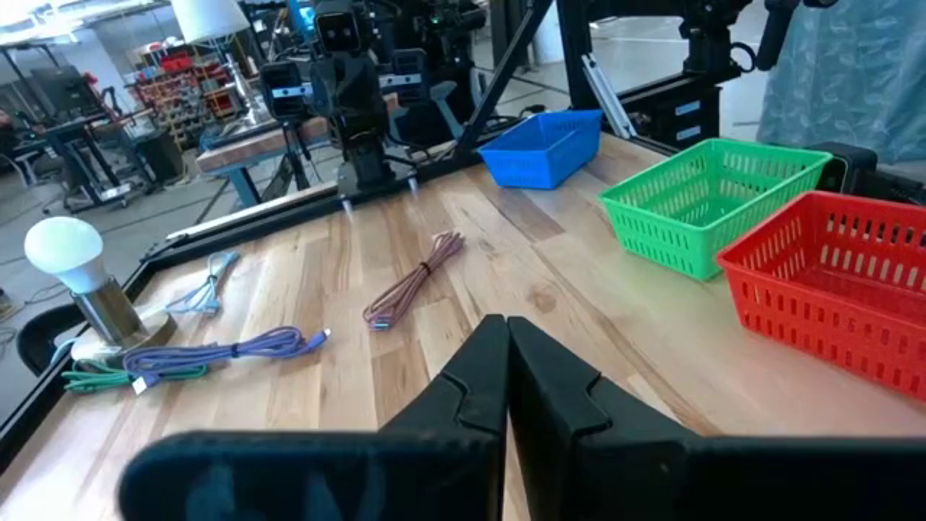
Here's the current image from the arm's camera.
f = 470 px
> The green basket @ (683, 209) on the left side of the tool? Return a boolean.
false
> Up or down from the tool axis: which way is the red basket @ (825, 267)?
down
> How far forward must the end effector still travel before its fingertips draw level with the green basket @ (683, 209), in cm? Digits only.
36.0
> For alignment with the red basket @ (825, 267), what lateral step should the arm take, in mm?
right by 254
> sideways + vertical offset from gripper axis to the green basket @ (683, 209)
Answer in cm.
right by 20.5; down by 5.1
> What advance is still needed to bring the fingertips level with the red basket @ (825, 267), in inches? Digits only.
8.9
